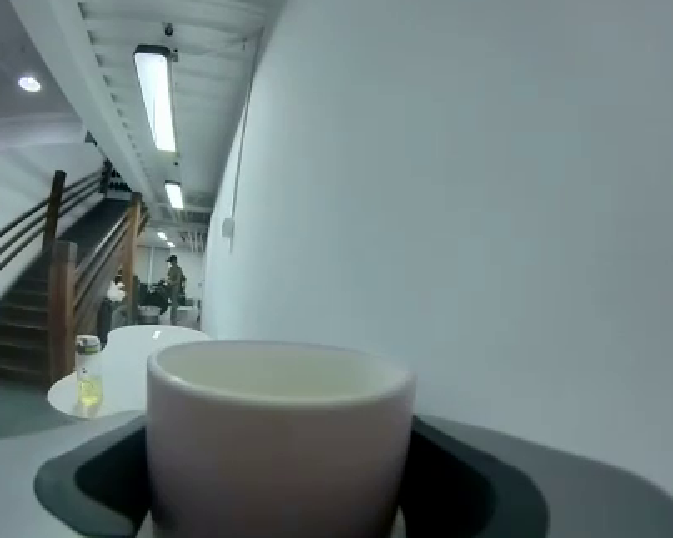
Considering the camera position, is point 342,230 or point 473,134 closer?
point 473,134

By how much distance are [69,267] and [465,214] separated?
7.589 feet

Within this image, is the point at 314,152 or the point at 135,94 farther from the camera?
the point at 135,94

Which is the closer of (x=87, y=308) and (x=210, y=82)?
(x=210, y=82)

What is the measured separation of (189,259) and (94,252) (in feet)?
10.617

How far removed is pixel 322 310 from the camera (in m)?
0.304

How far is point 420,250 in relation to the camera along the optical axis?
18.9 centimetres

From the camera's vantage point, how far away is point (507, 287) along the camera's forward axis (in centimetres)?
13.1

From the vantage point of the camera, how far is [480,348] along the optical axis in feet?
0.453

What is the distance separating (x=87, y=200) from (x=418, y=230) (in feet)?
20.072

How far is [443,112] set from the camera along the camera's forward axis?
17.6 cm

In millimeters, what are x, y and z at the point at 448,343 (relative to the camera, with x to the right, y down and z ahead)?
(74, 46, 157)

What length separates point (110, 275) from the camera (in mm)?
2474

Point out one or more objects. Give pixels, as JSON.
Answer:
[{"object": "cup", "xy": [280, 480]}]

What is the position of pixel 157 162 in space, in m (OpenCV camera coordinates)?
(-2.290, -1.501, 2.669)

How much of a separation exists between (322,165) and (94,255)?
109.04 inches

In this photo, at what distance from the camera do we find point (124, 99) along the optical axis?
1451 millimetres

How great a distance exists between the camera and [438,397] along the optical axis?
153 millimetres
